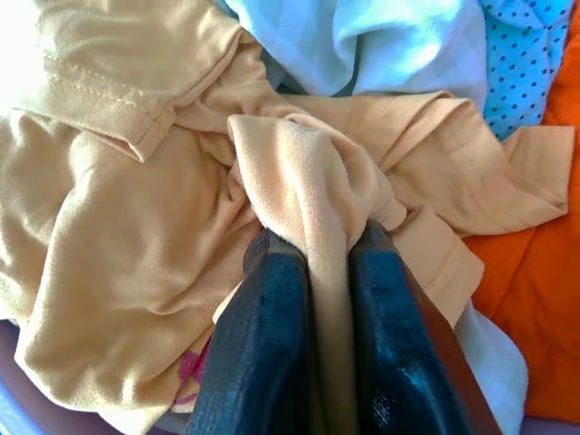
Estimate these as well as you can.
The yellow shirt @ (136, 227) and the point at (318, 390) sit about 0.07 m from each other.
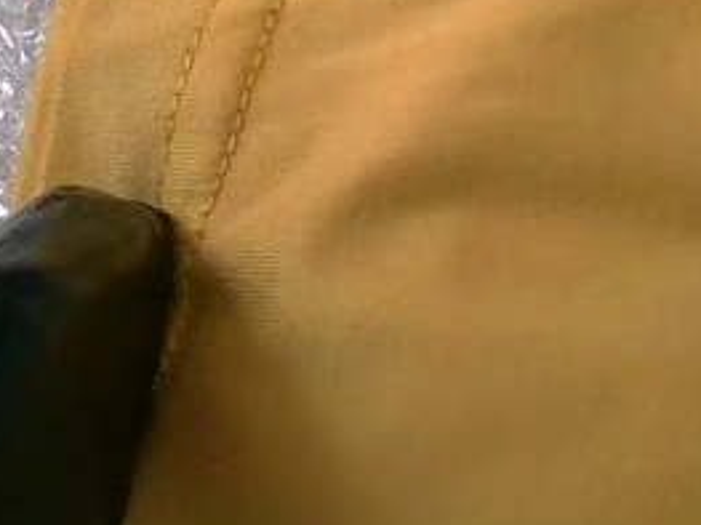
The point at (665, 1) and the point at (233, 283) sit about 0.05 m from each other.
